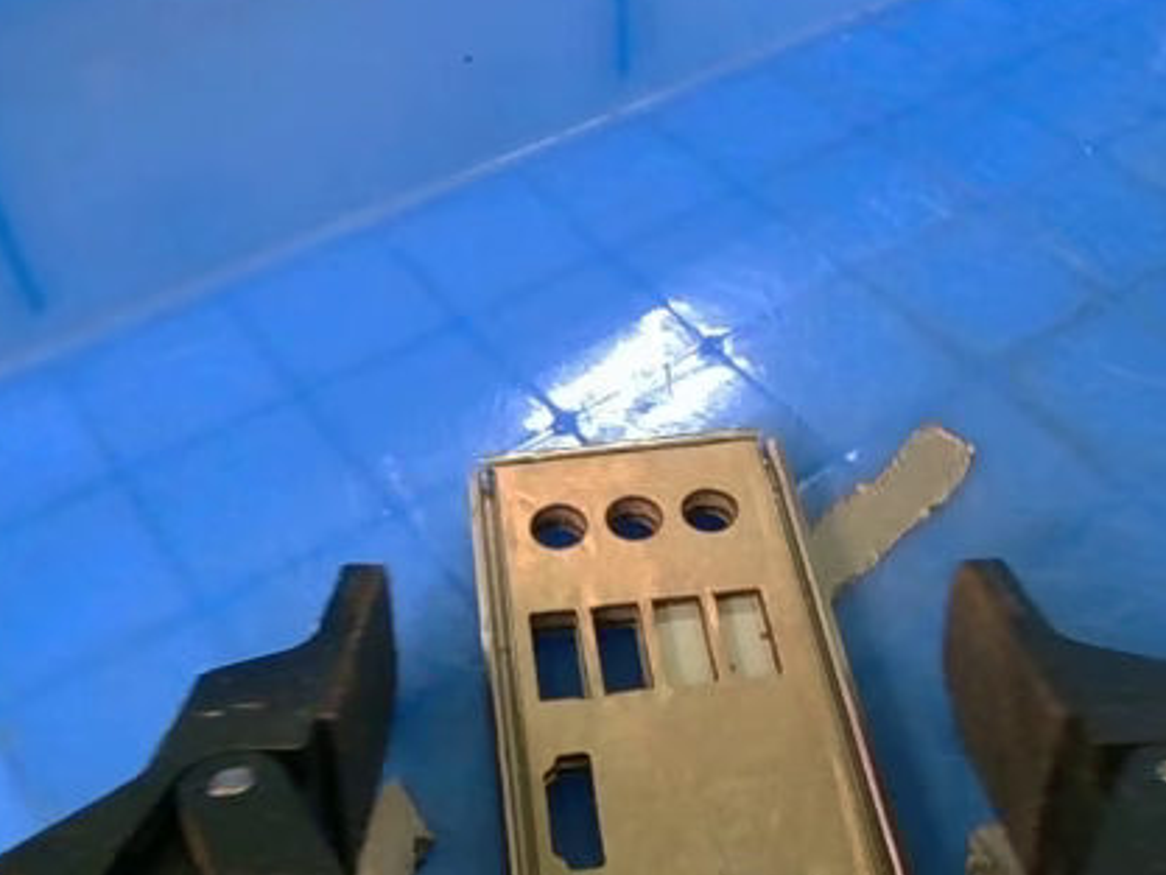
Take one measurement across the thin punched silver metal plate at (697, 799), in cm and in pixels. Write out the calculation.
Real size ≈ 5.1 cm
Opposite edges: (507, 818), (877, 782)
Apparent size = √((877 − 507)² + (818 − 782)²) = 372 px
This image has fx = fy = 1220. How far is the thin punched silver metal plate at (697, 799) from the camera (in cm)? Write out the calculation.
Distance = focal length × real size ÷ apparent size = 1220 × 5.1 ÷ 372 = 16.7 cm
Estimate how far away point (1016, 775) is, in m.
0.141
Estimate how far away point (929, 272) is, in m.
0.247
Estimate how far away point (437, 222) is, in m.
0.266
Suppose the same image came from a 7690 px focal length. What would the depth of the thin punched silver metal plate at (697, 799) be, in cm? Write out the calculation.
Distance = focal length × real size ÷ apparent size = 7690 × 5.1 ÷ 372 = 105.4 cm
